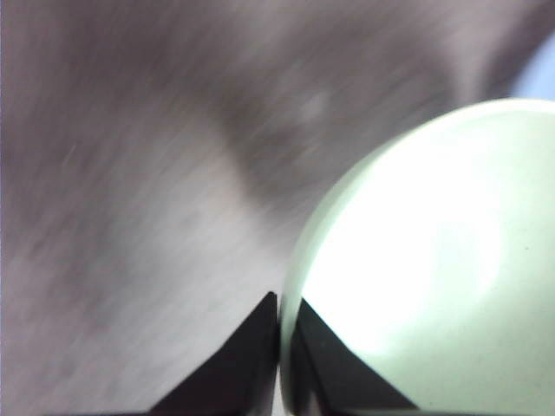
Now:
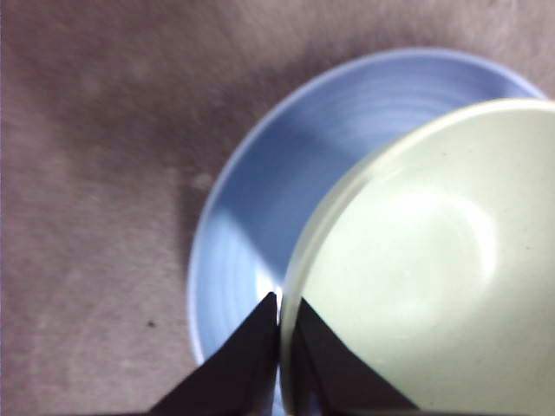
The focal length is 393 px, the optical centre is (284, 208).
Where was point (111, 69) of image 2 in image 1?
out of view
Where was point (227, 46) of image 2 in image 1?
out of view
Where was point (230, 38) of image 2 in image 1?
out of view
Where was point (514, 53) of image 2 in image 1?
out of view
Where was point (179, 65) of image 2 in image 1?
out of view
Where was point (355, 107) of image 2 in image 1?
out of view
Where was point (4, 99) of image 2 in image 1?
out of view
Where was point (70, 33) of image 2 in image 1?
out of view
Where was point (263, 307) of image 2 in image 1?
on the gripper
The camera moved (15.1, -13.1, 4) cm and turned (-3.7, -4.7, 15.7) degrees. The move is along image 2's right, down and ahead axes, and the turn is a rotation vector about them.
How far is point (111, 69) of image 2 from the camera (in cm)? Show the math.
In image 1: out of view, so can't triangulate
Depth ≈ 16.3 cm
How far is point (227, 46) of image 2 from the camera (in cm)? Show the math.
In image 1: out of view, so can't triangulate
Depth ≈ 17.0 cm
